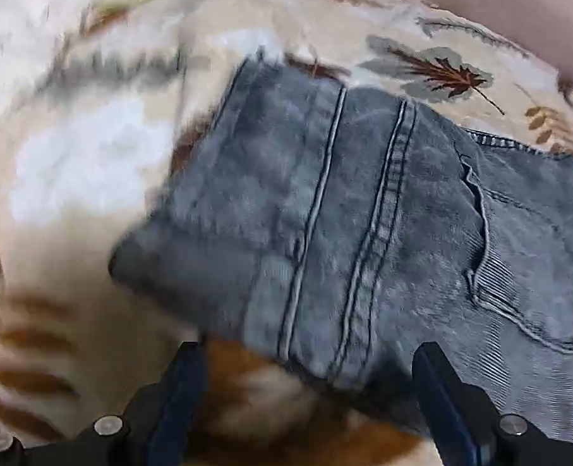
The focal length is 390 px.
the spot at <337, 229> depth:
17 centimeters
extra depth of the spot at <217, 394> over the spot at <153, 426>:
7 centimeters
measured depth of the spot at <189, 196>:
17 centimeters
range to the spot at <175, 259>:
14 centimeters
